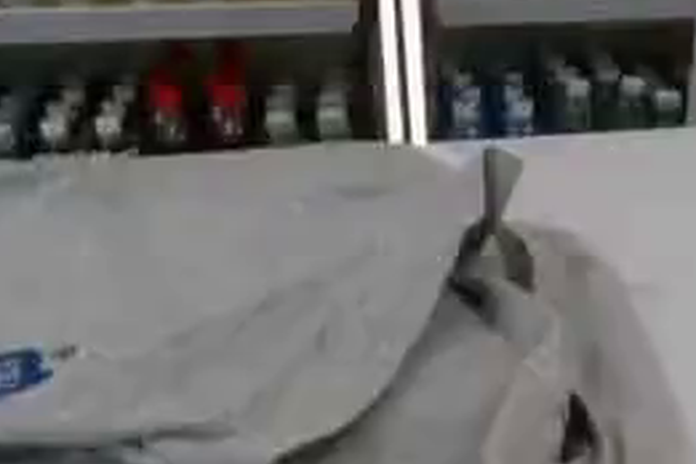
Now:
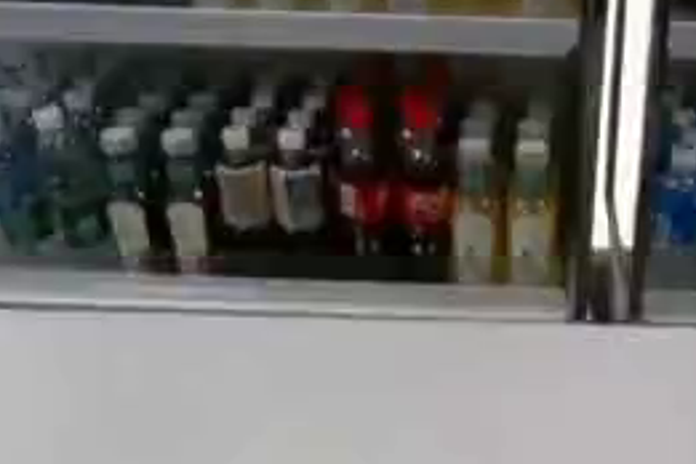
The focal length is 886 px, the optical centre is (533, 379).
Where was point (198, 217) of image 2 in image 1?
hidden
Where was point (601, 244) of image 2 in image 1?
hidden
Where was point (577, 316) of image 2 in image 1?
hidden
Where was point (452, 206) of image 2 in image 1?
hidden
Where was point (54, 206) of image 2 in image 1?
out of view
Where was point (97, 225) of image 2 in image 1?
out of view
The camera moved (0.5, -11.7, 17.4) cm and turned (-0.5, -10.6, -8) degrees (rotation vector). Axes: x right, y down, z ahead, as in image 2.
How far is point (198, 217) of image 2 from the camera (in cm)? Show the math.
Match in image 1: hidden, so can't triangulate
Depth by eye ≈ 110.6 cm
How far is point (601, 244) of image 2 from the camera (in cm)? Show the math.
Match in image 1: hidden, so can't triangulate
Depth by eye ≈ 100.1 cm
